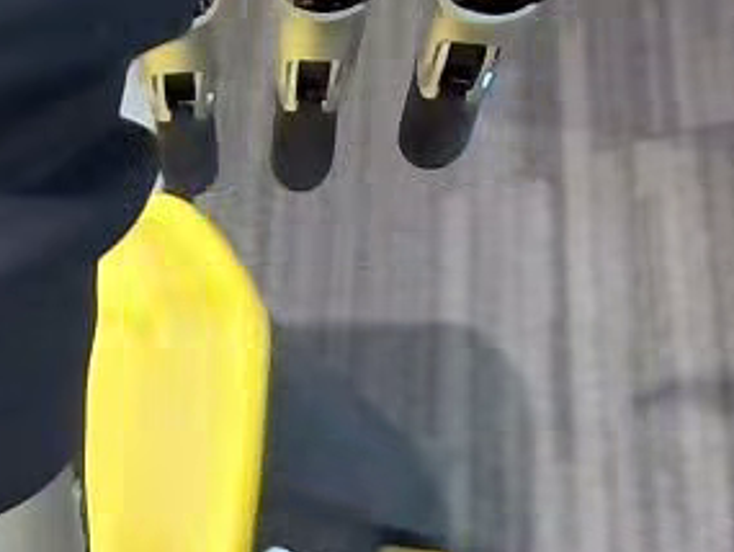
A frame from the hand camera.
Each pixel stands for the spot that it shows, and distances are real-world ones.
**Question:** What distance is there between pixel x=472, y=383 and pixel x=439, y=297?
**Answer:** about 0.085 metres

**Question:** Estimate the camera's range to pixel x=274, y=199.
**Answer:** about 0.845 metres

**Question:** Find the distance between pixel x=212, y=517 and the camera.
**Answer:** about 0.247 metres

